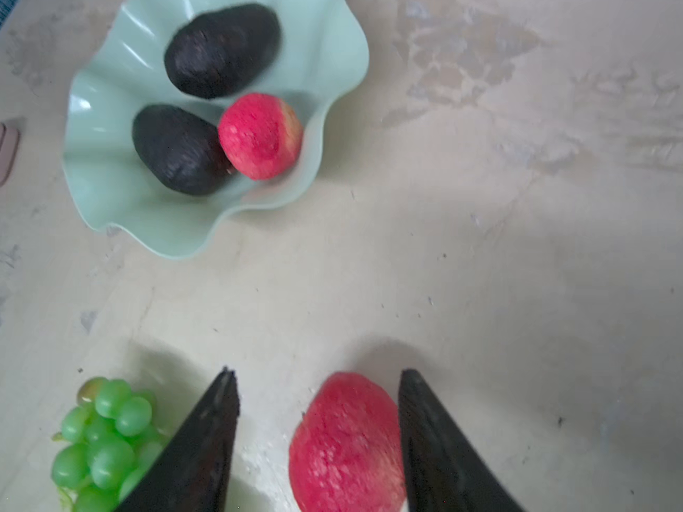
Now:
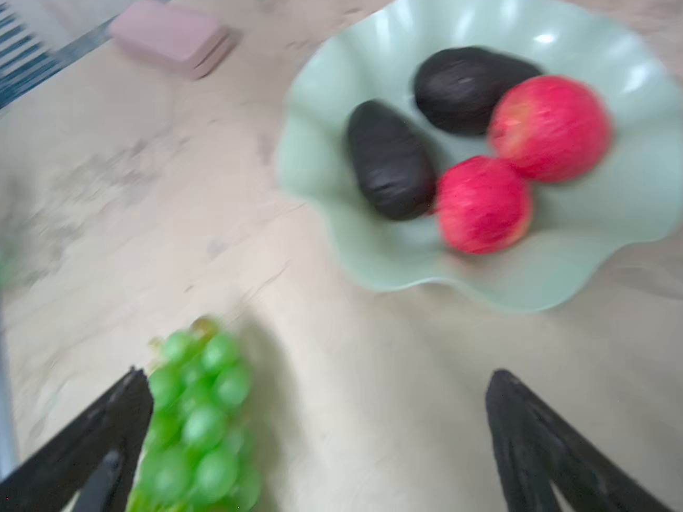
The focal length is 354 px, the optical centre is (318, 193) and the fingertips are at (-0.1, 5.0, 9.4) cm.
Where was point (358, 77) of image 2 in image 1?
[126, 95]
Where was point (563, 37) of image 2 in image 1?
out of view
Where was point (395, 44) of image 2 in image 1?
[143, 49]
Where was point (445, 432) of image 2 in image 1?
[322, 319]
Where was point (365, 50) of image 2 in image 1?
[119, 70]
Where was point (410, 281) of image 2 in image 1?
[214, 227]
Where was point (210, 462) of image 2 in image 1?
[127, 483]
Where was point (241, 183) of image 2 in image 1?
[84, 249]
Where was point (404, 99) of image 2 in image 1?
[175, 89]
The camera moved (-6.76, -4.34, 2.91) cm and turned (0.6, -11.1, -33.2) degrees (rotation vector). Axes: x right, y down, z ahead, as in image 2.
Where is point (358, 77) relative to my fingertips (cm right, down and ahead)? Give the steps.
In image 1: (126, 95)
Lens distortion: small
With the camera's turn undone = (126, 95) rotated by (-0.6, 11.1, 33.2) degrees = (280, 40)
Disparity in x = 280 - 358 = -78 px
Pixels from centre = 280 - 318 = -38 px
Depth = (focal length × move right - pixels from centre × move ahead) / disparity = (354 × (-6.76) - (-38) × 2.91) / (-78) = (-2393.04 - (-110.58)) / (-78) = -2282.46 / (-78) = 29.3 cm
Right of the camera ≈ 3.3 cm
Down from the camera ≈ -9.0 cm
From the fingertips = (right, down, depth) - fingertips = (3.3, -9.0, 29.3) - (-0.1, 5.0, 9.4) = (3.4, -14.0, 19.9) cm
Between the fingers? no
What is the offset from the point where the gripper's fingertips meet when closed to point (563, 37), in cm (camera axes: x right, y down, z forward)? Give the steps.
In image 1: out of view, so can't triangulate
Depth ≈ 24.0 cm
Right of the camera ≈ 16.7 cm
Down from the camera ≈ -9.9 cm
From the fingertips = (right, down, depth) - fingertips = (16.7, -9.9, 24.0) - (-0.1, 5.0, 9.4) = (16.8, -14.9, 14.6) cm
Between the fingers? no
